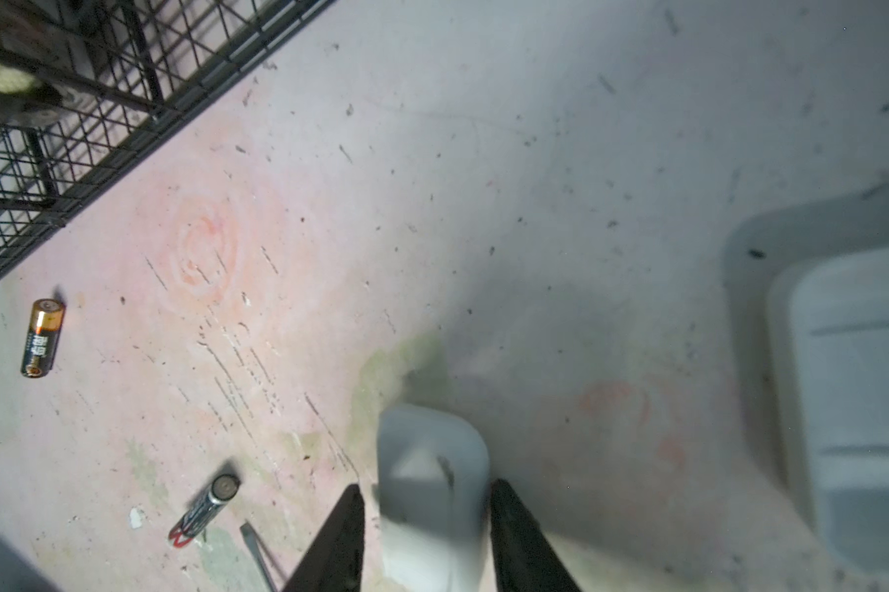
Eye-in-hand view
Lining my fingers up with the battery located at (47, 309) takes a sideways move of 7.1 inches left.
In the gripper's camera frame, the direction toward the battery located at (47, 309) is up.
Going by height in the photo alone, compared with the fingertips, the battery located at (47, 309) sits higher.
